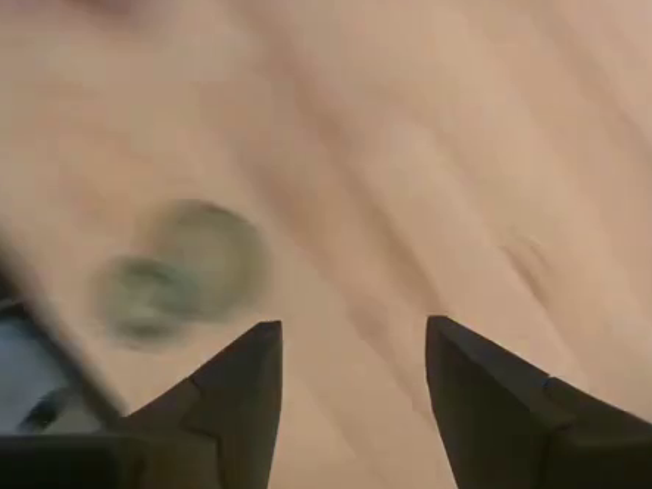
Could you estimate how far pixel (426, 305) is from the camera? Answer: Around 0.272 m.
How far back from the lens is the green holder at pixel (178, 274)? Answer: About 0.277 m from the camera.
Give me the range from the camera to pixel (187, 9). Answer: Estimated at 0.257 m.
What depth would a depth sensor at the camera report for pixel (649, 380)? Answer: Somewhere near 0.272 m.
Tell me if pixel (181, 89) is nearer to the camera than 0.1 m. Answer: No
pixel (49, 27) further than 0.11 m from cam Answer: Yes
